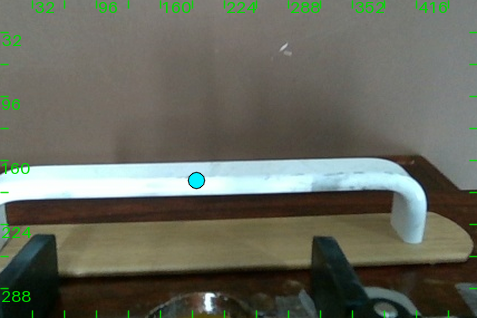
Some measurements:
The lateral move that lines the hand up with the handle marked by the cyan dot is 0.2 in right.
